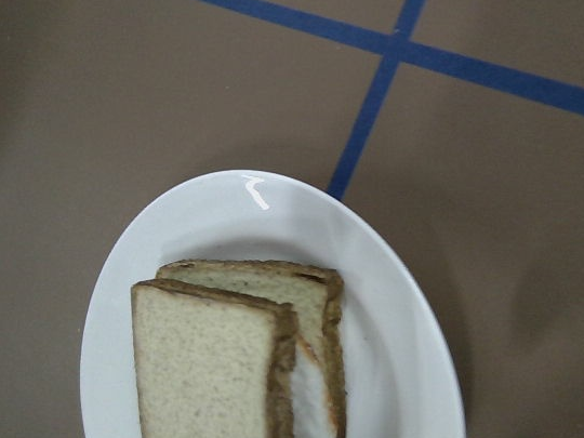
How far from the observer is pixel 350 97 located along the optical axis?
0.253 meters

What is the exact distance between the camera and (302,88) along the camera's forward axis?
0.269 m

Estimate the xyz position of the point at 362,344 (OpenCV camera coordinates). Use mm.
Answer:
(33, 59, 234)

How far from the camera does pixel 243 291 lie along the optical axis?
0.829 feet

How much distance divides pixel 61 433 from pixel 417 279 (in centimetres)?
29.4

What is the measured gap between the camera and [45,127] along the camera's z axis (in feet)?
1.278

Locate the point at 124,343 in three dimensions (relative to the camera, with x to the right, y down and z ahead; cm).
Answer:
(-10.1, 7.5, 30.5)

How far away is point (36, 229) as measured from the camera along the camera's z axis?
1.285 feet

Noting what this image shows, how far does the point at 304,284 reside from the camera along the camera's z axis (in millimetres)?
230

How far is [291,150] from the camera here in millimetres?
271

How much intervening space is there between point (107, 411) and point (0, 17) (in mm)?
340

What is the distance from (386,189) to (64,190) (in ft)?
0.828

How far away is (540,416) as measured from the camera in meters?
0.201

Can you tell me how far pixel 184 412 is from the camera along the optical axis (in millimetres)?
245

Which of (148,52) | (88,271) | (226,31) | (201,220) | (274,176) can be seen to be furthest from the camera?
(88,271)

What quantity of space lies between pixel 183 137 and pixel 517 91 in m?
0.193

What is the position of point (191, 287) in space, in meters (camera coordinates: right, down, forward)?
(-0.050, 0.034, 0.253)

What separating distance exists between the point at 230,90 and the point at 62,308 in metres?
0.208

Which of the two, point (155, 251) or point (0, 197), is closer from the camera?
point (155, 251)

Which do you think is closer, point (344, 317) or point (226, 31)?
point (344, 317)

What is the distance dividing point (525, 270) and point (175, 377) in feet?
0.557

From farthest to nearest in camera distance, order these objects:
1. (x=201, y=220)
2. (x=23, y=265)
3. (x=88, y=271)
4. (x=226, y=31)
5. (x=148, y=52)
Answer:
1. (x=23, y=265)
2. (x=88, y=271)
3. (x=148, y=52)
4. (x=226, y=31)
5. (x=201, y=220)

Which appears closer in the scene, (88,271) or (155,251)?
(155,251)
